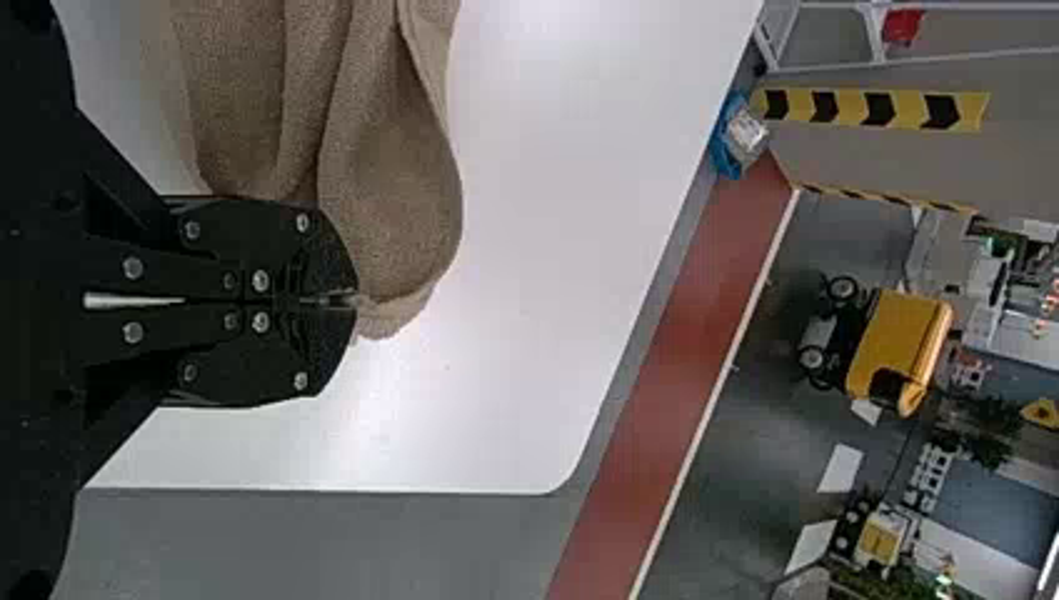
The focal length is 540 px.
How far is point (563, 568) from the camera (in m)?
2.263
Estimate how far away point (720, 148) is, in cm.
211.6
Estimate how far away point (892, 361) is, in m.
3.418
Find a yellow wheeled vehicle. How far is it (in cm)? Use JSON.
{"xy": [877, 333], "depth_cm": 352.6}
